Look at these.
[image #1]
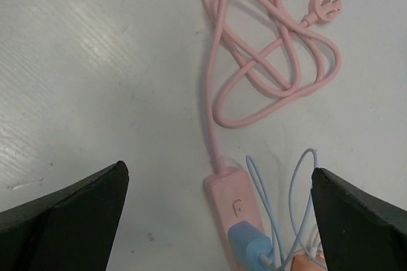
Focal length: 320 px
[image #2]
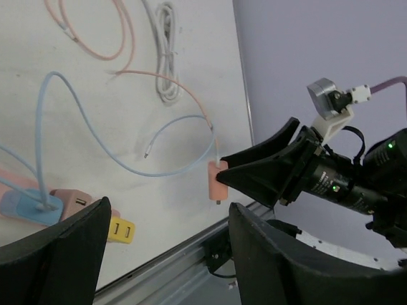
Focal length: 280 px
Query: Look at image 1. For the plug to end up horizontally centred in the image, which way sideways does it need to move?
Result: Left.
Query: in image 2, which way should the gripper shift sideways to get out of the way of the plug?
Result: Right.
